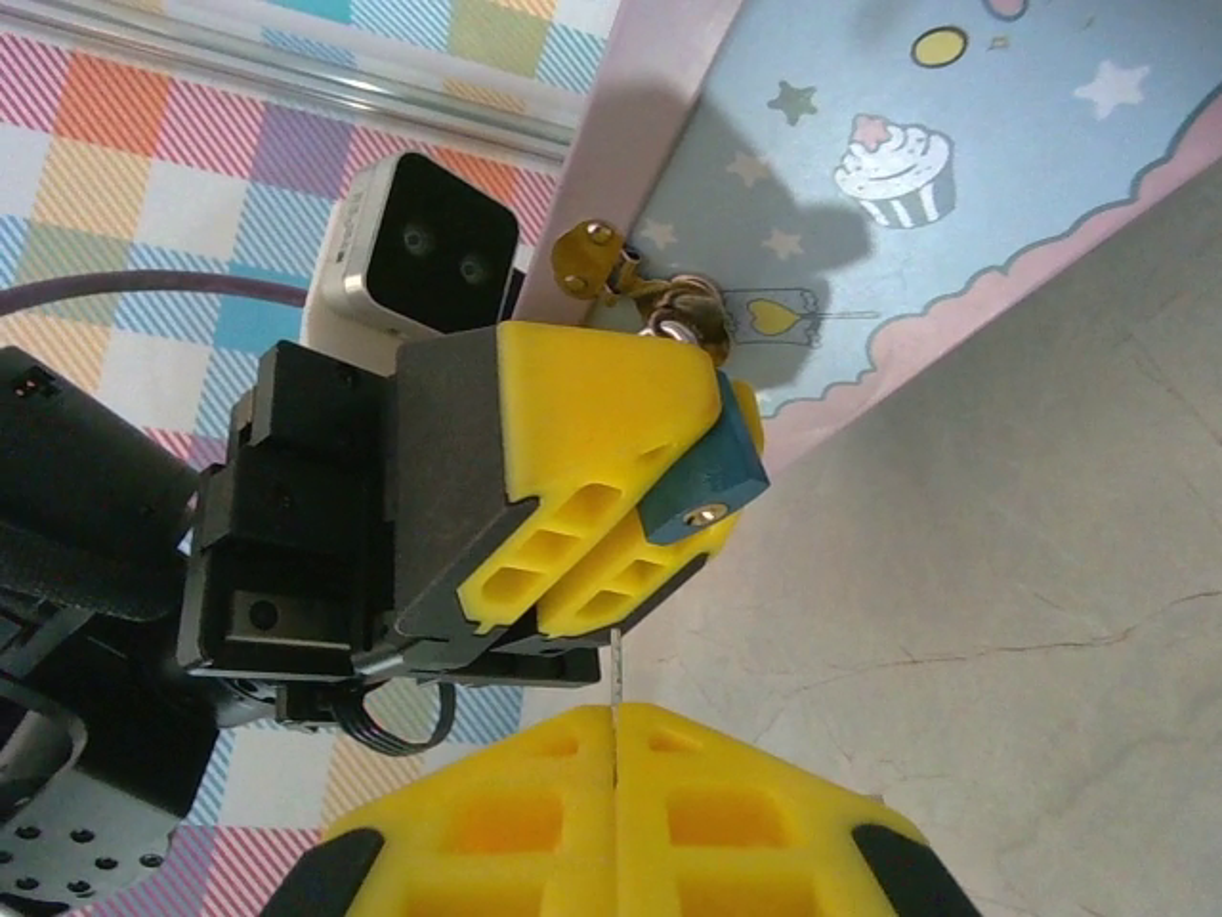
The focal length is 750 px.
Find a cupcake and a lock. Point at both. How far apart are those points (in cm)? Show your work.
Cupcake: at (919, 193), depth ≈ 10.9 cm
Lock: at (667, 306), depth ≈ 14.3 cm
Gap in the image plane ≈ 3.5 cm
Depth gap = 14.3 - 10.9 = 3.4 cm
Distance = √(gap in the image plane² + depth gap²) = √(3.5² + 3.4²) = 4.9 cm
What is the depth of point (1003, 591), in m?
0.171
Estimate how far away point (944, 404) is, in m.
0.201
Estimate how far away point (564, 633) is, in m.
0.158
